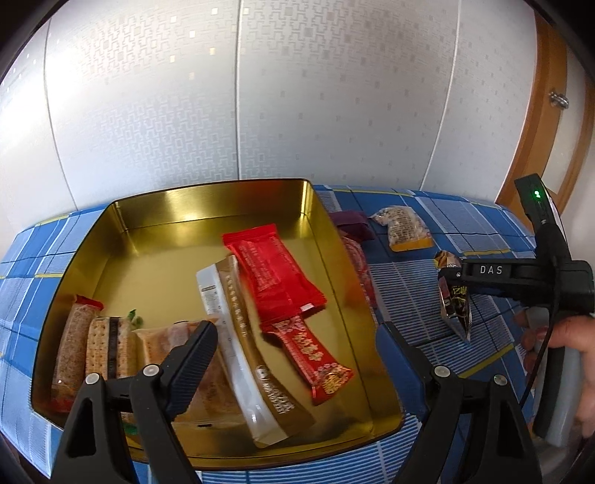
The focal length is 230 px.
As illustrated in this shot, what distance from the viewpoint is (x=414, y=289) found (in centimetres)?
22.7

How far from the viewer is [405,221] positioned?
0.266 m

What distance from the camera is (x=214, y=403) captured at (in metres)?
0.127

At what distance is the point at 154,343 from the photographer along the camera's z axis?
0.136 metres

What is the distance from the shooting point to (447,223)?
33.1cm

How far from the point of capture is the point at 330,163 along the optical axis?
1.276 feet

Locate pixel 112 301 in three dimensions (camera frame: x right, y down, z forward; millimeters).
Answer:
(-196, 45, 183)

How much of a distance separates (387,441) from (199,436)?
5.42 inches

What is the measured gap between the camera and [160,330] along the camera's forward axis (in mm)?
145

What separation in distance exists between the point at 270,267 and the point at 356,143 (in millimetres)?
294

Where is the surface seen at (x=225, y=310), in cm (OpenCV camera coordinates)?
(-6.0, 4.3, 18.3)

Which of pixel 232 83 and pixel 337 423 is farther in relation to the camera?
pixel 232 83

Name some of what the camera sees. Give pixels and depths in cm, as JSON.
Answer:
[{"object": "gold tin", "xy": [208, 209], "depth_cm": 27.7}, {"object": "small red bar", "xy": [312, 357], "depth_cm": 15.3}, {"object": "larger red packet", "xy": [275, 276], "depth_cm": 21.0}]

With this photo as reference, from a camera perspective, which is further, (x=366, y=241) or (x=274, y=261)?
(x=366, y=241)

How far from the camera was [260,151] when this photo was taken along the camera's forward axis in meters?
0.353

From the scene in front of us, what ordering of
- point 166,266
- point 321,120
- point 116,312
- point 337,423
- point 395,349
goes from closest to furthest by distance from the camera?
point 395,349, point 337,423, point 116,312, point 166,266, point 321,120

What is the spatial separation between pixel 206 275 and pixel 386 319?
179mm

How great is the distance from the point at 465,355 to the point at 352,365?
12.5 centimetres
